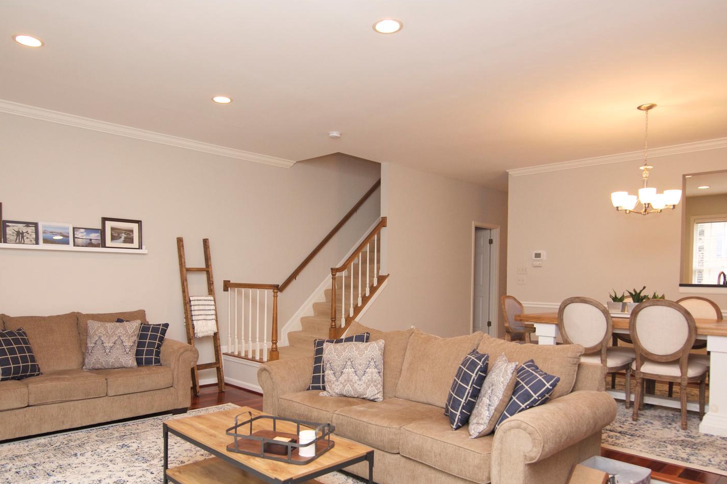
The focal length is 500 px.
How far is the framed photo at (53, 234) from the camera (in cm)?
489.9
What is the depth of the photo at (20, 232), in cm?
470.2
